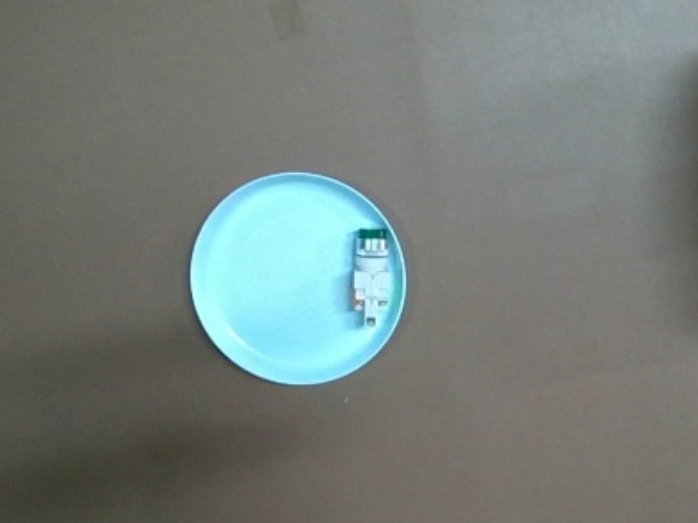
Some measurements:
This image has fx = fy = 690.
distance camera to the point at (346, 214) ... 0.597 meters.
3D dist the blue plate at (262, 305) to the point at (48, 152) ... 0.221 meters.
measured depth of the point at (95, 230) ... 0.609 meters.
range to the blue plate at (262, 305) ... 0.611 meters.
